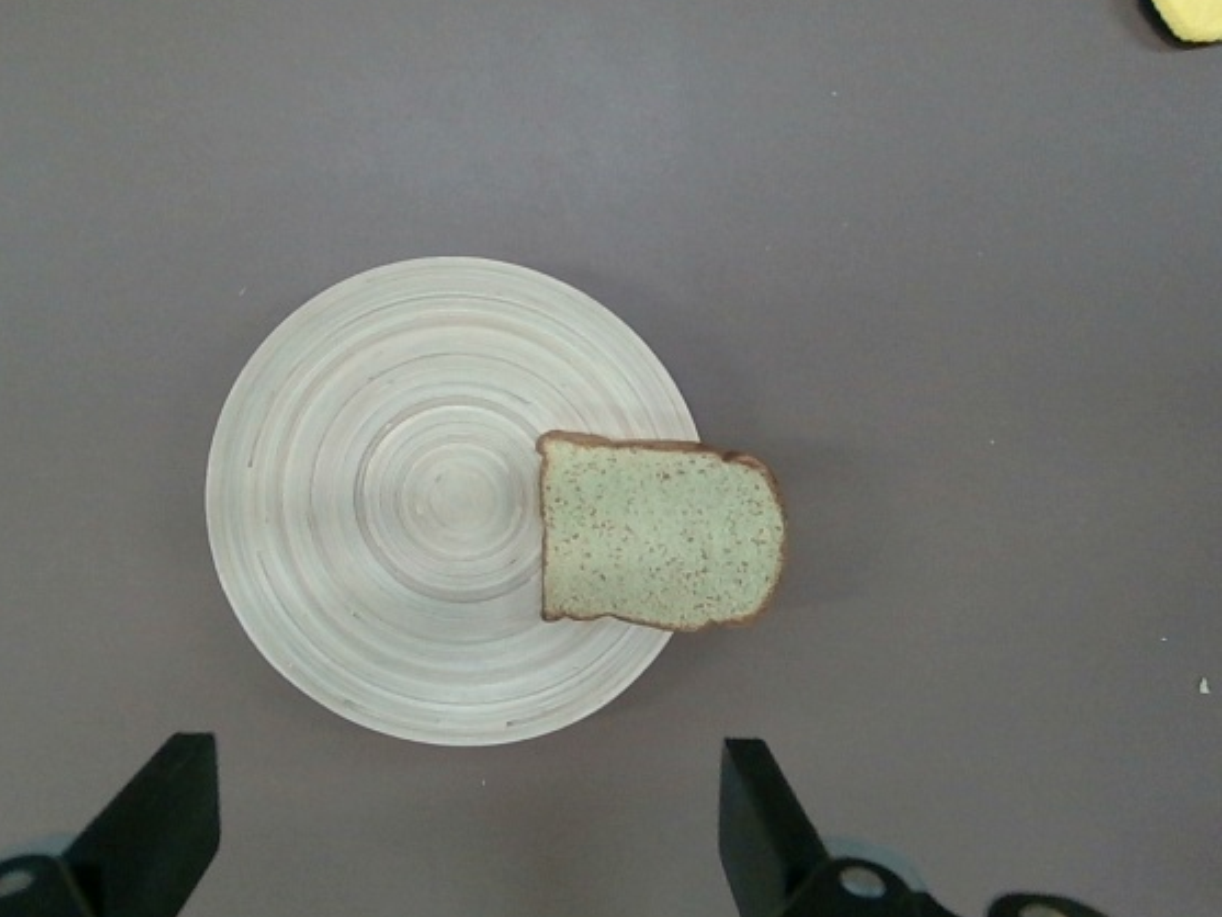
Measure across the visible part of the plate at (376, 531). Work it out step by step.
True size ≈ 29.9 cm
Opposite edges: (411, 737), (479, 260)
Size in the image = sqrt((479 - 411)^2 + (737 - 260)^2) = 482 px
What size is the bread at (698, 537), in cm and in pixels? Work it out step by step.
True size ≈ 13.7 cm
Opposite edges: (545, 526), (783, 544)
Size in the image = sqrt((783 - 545)^2 + (544 - 526)^2) = 239 px
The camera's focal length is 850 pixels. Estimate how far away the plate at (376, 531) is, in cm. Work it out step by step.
Distance = focal length * true size / size in the image = 850 * 29.9 / 482 = 52.7 cm
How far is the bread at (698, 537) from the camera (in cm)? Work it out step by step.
Distance = focal length * true size / size in the image = 850 * 13.7 / 239 = 48.7 cm
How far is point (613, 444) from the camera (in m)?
0.49
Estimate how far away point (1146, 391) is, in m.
0.52
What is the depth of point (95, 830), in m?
0.12
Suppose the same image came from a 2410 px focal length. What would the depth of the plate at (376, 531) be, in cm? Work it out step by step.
Distance = focal length * true size / size in the image = 2410 * 29.9 / 482 = 149.5 cm
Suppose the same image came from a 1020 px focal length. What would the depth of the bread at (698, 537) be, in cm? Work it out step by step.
Distance = focal length * true size / size in the image = 1020 * 13.7 / 239 = 58.5 cm
